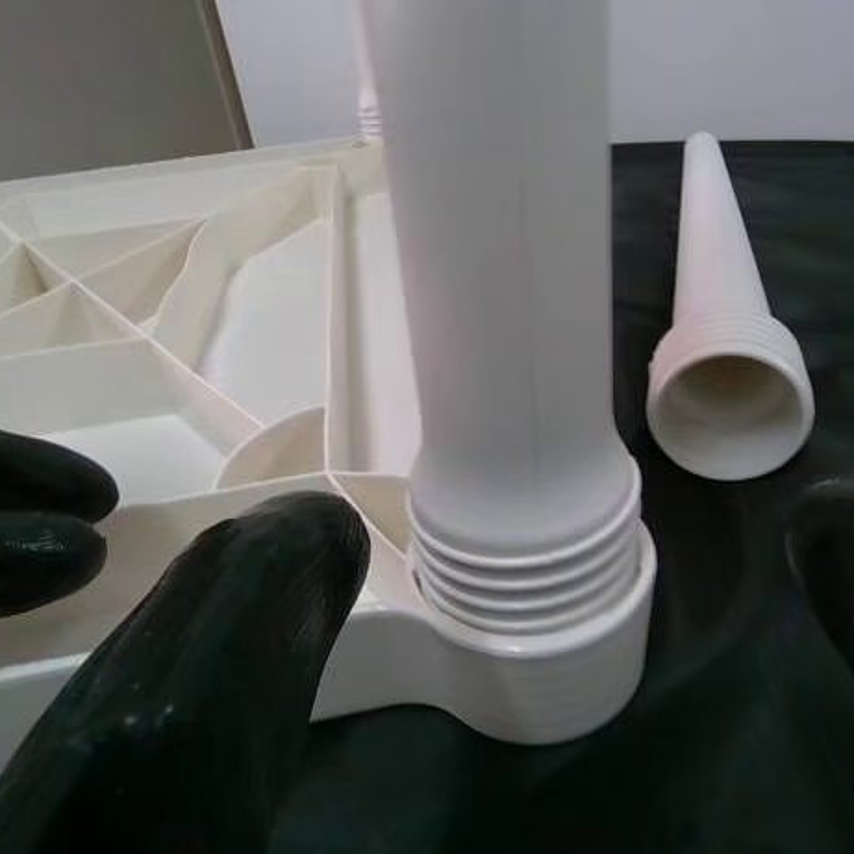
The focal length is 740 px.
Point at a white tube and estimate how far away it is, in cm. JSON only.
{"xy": [528, 536], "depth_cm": 13.3}
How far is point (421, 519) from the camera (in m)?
0.14
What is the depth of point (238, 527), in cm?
7.9
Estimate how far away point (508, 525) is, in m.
0.13
